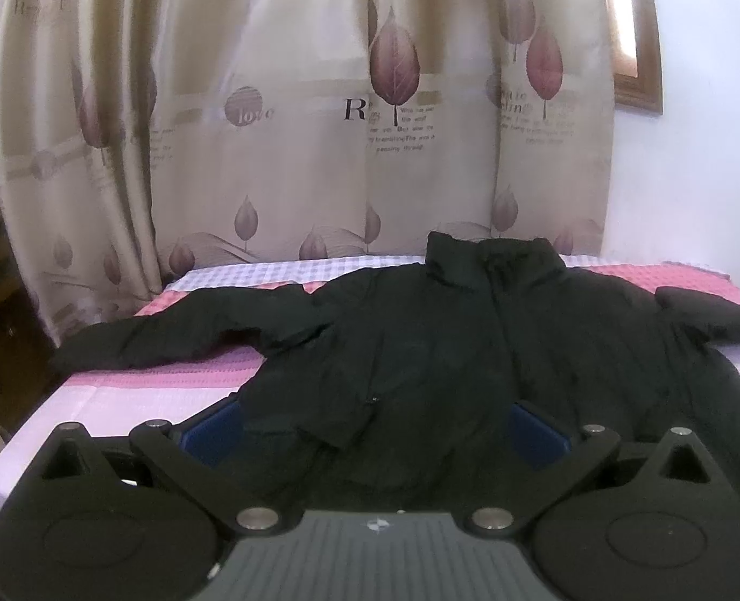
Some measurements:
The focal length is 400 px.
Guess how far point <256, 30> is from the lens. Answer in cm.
about 58.9 cm

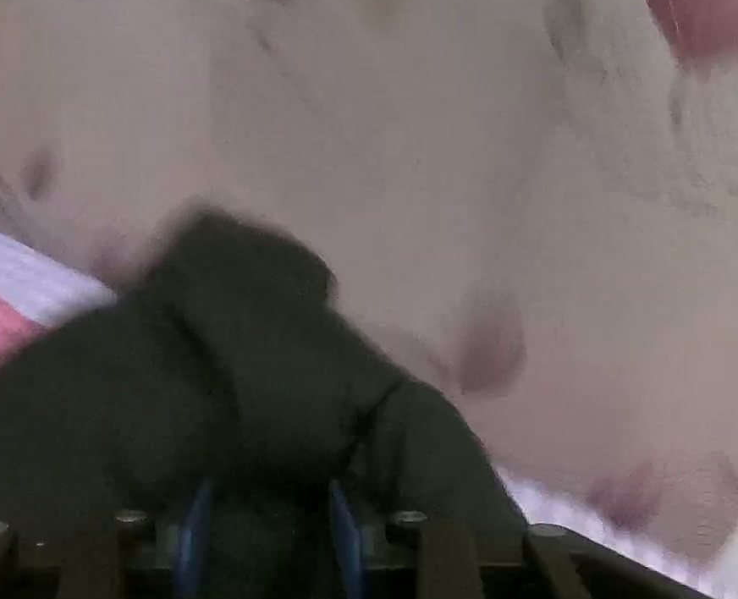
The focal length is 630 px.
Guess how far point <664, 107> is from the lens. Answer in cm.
about 32.7 cm

